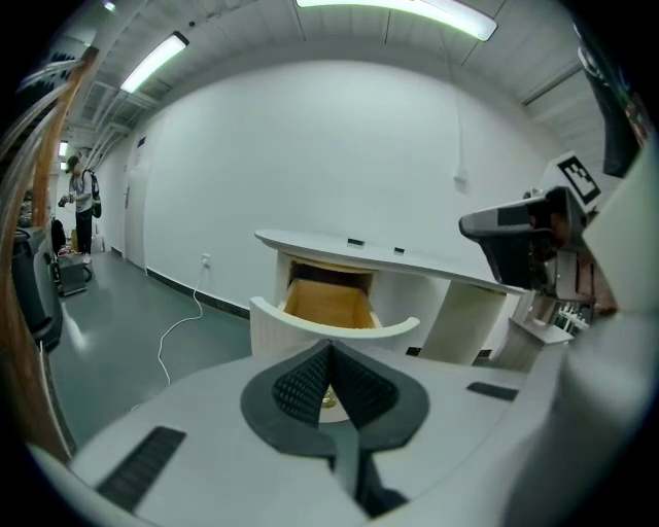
Q: What's the camera depth reading for the open drawer near x=327, y=308? (in centimeters)
A: Roughly 52 cm
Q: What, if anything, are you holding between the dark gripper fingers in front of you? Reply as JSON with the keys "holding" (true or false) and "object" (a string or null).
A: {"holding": false, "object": null}
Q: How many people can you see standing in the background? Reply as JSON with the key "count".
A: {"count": 1}
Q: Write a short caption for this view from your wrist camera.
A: Robot gripper facing a white desk by a white wall
Q: Give me the range from the camera to the spot at pixel x=389, y=315. (in centimeters)
A: Roughly 98 cm
Q: Say the depth of the spot at pixel x=206, y=252. (in centimeters)
A: Roughly 111 cm
